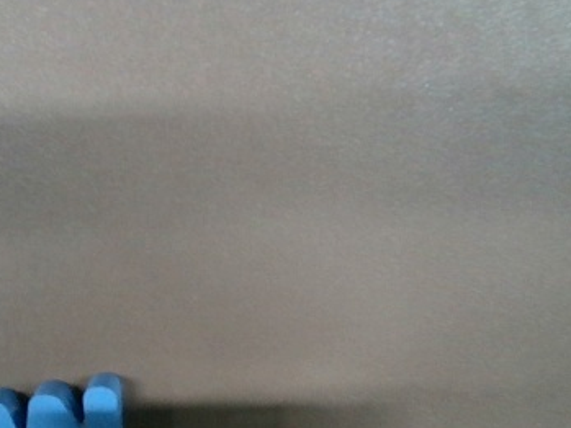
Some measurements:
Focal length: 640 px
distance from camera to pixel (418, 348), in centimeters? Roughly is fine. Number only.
17
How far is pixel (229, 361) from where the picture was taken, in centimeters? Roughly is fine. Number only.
17
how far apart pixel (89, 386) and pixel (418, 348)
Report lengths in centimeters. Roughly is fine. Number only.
9
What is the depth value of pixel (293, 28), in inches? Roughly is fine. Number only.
6
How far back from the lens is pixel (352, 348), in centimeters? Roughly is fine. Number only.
17
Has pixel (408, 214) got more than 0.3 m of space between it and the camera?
No
